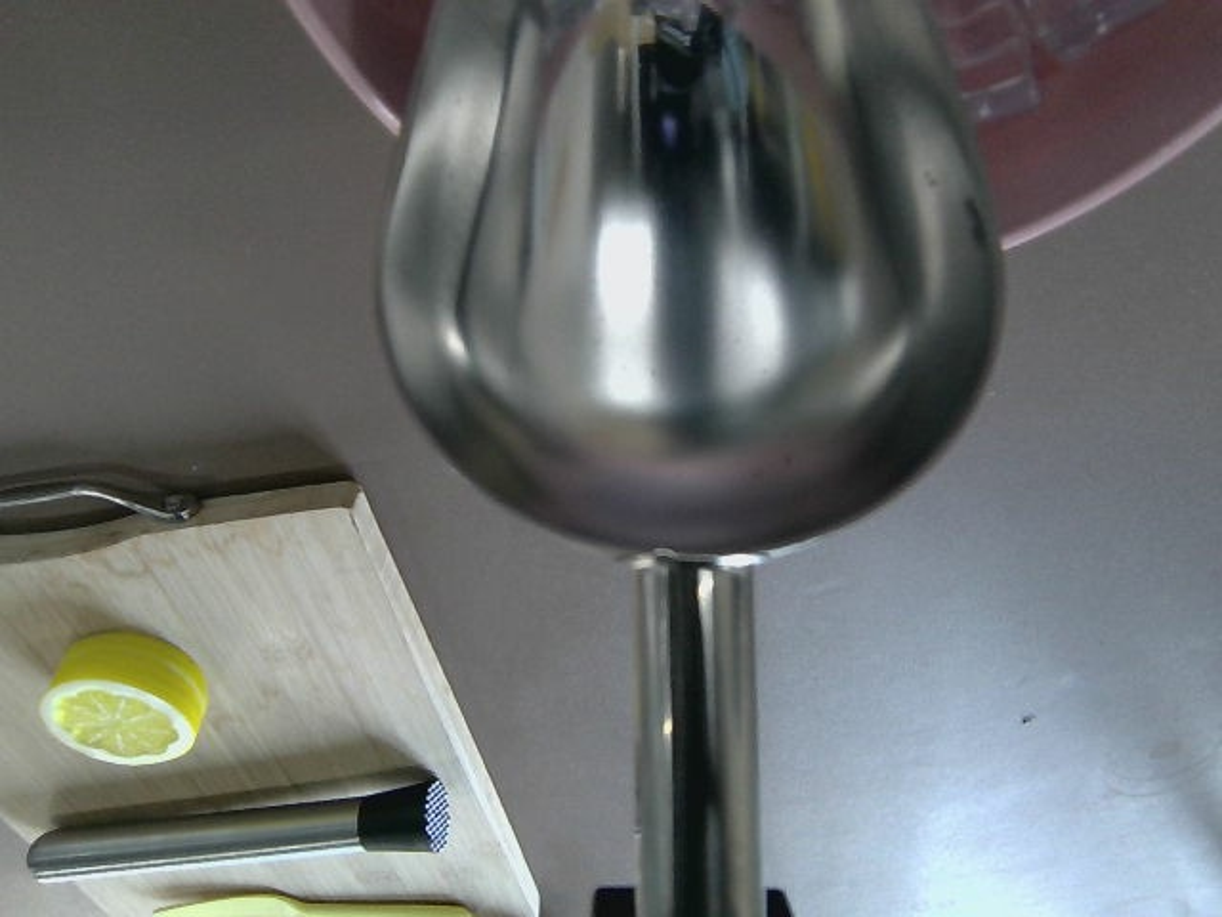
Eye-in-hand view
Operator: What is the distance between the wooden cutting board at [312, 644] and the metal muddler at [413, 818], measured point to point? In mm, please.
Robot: 102 mm
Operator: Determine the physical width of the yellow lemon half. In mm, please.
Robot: 58 mm
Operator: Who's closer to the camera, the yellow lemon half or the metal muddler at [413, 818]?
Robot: The yellow lemon half
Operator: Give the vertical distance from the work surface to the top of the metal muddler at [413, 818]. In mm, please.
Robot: 45 mm
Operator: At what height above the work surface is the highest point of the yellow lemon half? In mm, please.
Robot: 40 mm
